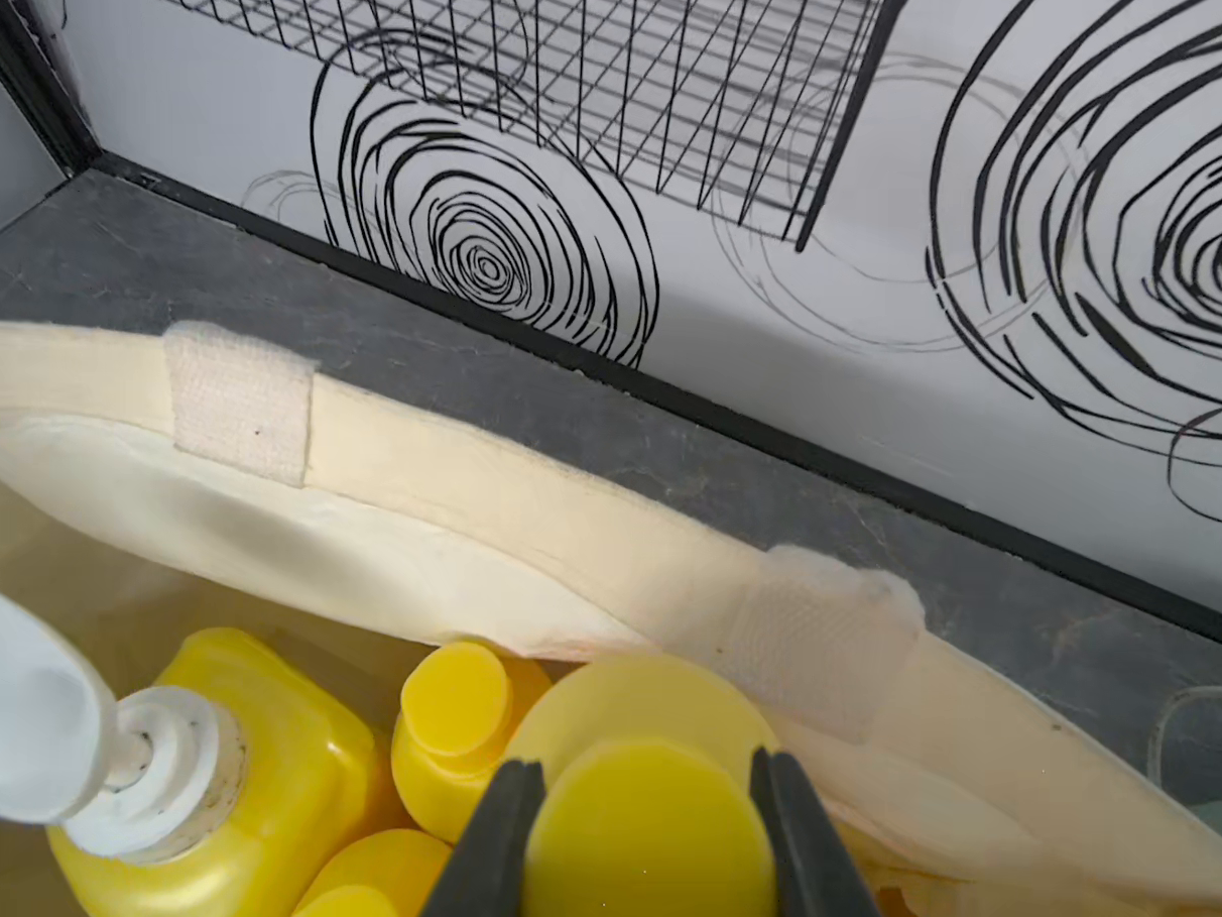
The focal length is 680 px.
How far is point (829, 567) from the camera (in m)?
0.160
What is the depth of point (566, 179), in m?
0.478
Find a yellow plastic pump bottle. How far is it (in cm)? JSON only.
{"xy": [202, 787], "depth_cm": 16.4}
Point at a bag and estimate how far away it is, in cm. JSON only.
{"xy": [168, 488], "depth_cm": 19.2}
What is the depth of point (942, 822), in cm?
15.9
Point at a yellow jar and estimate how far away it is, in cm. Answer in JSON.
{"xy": [471, 690], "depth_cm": 18.2}
